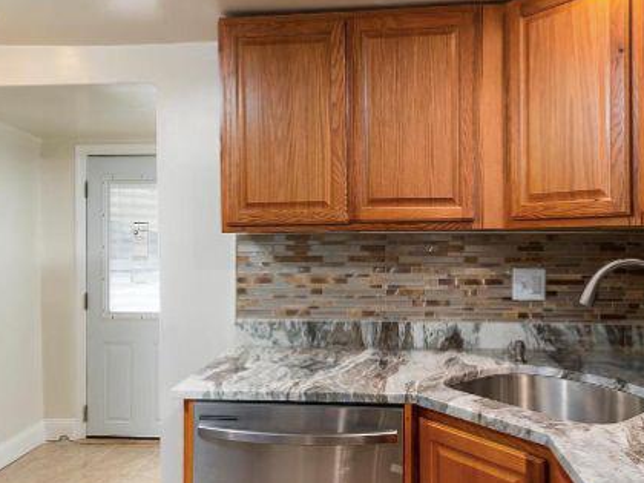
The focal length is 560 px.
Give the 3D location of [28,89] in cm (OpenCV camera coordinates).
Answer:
(-135, -70, 255)

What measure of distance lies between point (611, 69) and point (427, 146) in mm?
630

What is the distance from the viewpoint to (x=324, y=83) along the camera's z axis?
2.06 meters

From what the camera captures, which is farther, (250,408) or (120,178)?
(120,178)

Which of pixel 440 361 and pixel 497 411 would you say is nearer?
pixel 497 411

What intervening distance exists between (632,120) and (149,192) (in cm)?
314

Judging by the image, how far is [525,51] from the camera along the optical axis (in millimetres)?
1900

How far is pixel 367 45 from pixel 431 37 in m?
0.23

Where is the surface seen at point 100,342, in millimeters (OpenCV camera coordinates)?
(-1541, 698, 3956)

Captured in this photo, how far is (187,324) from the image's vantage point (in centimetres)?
245

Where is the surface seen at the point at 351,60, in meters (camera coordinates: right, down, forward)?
(0.11, -0.67, 2.04)

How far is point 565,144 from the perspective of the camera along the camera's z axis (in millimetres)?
1800

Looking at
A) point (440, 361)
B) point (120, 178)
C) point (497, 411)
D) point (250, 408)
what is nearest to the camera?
point (497, 411)

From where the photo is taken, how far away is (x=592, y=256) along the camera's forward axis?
2.28m

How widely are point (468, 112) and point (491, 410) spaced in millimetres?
1026

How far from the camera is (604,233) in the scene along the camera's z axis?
89.0 inches

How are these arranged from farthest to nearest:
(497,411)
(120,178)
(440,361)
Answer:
(120,178) > (440,361) > (497,411)

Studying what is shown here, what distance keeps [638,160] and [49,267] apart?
369cm

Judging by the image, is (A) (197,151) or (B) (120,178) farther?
(B) (120,178)

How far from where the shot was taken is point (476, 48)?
1986 millimetres

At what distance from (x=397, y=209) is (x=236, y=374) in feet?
2.68

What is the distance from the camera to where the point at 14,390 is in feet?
12.0

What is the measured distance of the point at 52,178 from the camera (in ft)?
12.9
